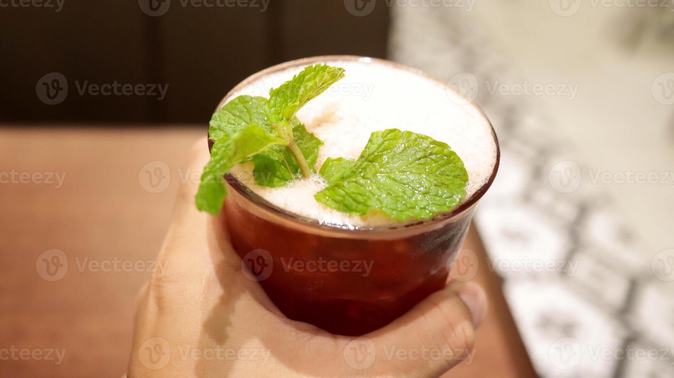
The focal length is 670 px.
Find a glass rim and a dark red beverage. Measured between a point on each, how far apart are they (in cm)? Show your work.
Glass rim: pixel (334, 229), depth ≈ 18.0 cm
Dark red beverage: pixel (342, 257), depth ≈ 18.9 cm
Difference across the image ≈ 0.9 cm
Depth difference = 18.9 − 18.0 = 0.9 cm
Total distance = √(difference across the image² + depth difference²) = √(0.9² + 0.9²) = 1.3 cm
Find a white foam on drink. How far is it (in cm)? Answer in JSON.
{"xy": [368, 115], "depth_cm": 21.6}
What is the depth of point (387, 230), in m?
0.180
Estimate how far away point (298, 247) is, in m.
0.191
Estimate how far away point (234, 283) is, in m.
0.212
